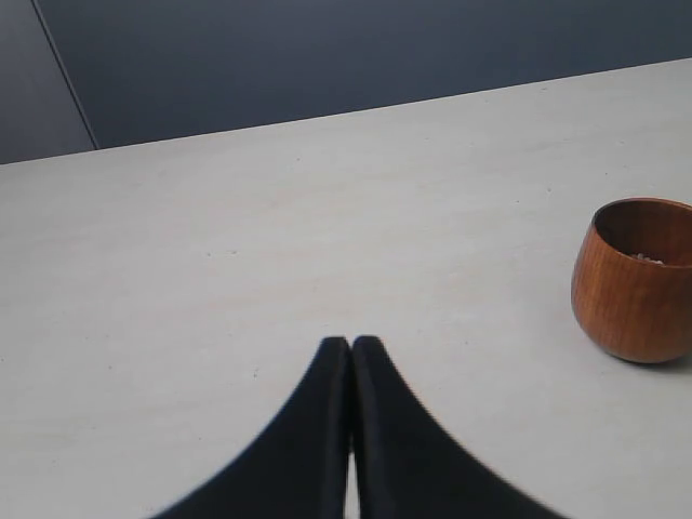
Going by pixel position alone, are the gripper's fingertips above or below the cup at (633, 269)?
below
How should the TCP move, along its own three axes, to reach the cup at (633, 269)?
right 14.4 centimetres / down 4.0 centimetres / forward 14.8 centimetres
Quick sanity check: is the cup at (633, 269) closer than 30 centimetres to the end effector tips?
yes
